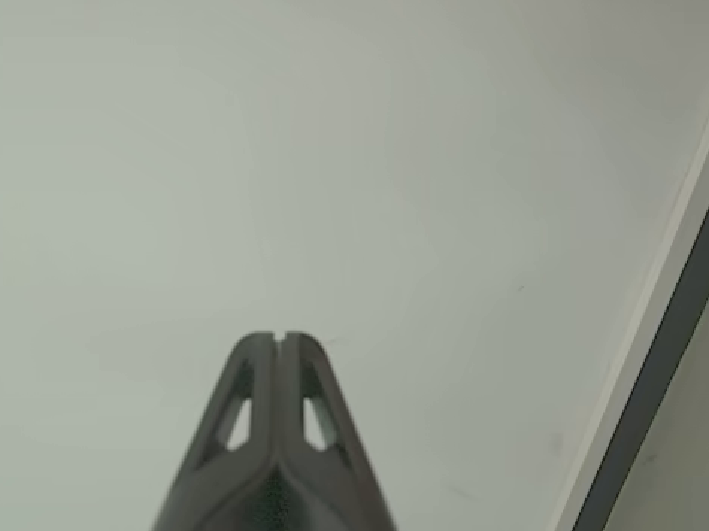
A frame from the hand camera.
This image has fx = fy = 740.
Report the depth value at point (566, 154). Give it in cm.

67.4

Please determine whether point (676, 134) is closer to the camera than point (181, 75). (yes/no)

no

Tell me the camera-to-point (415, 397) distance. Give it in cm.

77.9

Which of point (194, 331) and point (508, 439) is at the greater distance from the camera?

point (508, 439)

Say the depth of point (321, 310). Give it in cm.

71.2

